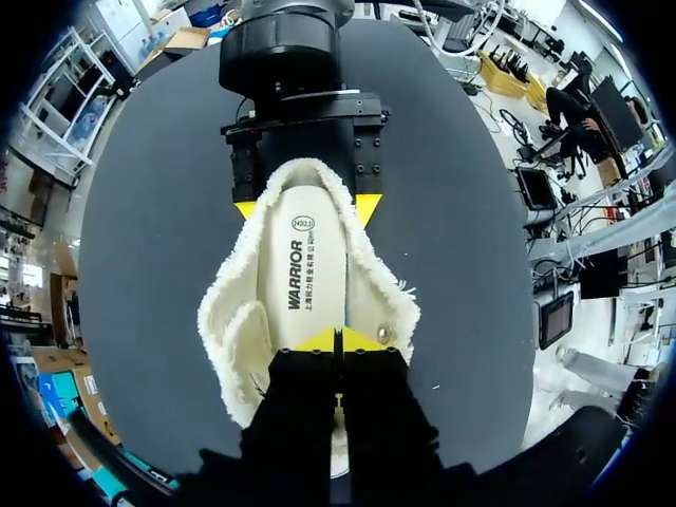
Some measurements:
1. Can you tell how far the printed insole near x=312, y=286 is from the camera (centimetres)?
15.5
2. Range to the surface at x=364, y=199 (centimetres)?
16.1
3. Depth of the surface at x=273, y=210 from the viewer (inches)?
6.2
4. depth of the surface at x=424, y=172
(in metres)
0.203
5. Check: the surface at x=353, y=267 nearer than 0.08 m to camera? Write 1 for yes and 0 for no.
0
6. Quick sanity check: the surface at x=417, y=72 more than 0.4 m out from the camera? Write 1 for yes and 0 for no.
0
